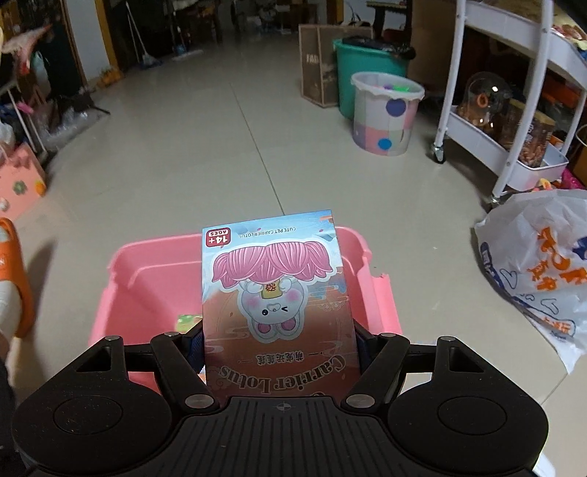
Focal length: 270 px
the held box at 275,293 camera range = 11.1 cm.
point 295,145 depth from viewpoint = 68.4 cm.
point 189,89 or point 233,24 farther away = Point 233,24.
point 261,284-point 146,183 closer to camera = Point 261,284.
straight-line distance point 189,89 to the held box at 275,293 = 143.3 cm.
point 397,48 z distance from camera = 53.0 cm.
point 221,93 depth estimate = 104.8 cm.
